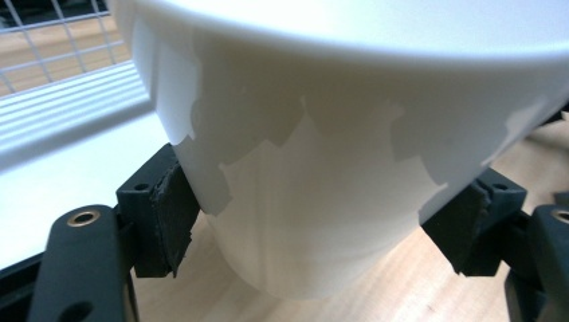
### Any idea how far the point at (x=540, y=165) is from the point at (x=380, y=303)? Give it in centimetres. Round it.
24 cm

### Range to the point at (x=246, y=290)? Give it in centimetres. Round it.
16 cm

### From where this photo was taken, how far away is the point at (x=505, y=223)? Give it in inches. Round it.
3 in

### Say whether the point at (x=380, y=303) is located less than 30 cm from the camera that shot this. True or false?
true

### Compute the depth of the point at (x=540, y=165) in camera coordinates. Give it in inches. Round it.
11 in

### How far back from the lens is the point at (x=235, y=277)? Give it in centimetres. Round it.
17 cm

